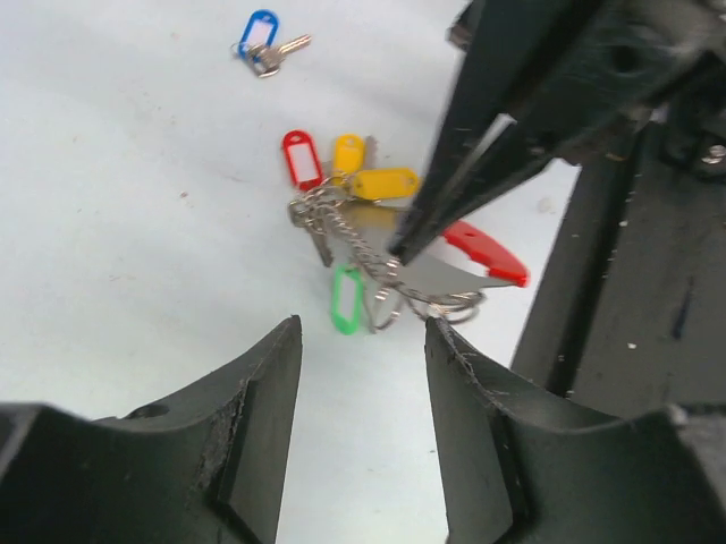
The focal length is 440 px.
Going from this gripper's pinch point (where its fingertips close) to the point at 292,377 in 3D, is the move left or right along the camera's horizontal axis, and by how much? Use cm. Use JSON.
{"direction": "left", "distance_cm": 2.0}

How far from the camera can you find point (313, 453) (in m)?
0.27

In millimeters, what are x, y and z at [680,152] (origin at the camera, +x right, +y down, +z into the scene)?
(243, -96, 340)

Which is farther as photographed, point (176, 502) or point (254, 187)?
point (254, 187)

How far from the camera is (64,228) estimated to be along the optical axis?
28.8 cm

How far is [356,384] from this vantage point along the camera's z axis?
28.0cm

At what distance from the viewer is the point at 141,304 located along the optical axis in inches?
11.02

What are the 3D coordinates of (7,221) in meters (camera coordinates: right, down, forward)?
(-0.234, -0.035, 0.286)

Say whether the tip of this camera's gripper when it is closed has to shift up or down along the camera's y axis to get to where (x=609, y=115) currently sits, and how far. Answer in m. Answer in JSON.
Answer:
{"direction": "up", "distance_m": 0.060}

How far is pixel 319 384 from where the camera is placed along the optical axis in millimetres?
277

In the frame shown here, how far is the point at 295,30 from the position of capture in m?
0.35

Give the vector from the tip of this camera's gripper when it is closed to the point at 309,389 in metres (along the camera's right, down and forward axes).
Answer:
(-0.034, 0.053, 0.127)

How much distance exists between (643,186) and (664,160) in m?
0.03

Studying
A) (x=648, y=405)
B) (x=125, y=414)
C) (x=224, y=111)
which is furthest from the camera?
(x=224, y=111)

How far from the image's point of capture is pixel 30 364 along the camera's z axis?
0.867 feet

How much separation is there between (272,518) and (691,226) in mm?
359

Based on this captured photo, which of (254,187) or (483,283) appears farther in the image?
(254,187)

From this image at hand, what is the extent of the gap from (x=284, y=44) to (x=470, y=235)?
0.22 m

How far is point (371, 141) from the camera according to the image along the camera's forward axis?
1.073 feet

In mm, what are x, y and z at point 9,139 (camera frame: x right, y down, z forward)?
(-245, -93, 301)

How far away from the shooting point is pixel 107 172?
301 millimetres

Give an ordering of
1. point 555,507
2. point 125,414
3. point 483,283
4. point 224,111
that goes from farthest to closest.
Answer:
point 224,111, point 125,414, point 483,283, point 555,507

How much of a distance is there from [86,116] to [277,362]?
300mm

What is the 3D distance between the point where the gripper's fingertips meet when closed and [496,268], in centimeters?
9.5

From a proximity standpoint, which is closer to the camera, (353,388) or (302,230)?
(353,388)

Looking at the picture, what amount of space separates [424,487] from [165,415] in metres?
0.23

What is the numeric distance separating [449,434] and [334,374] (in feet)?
0.59
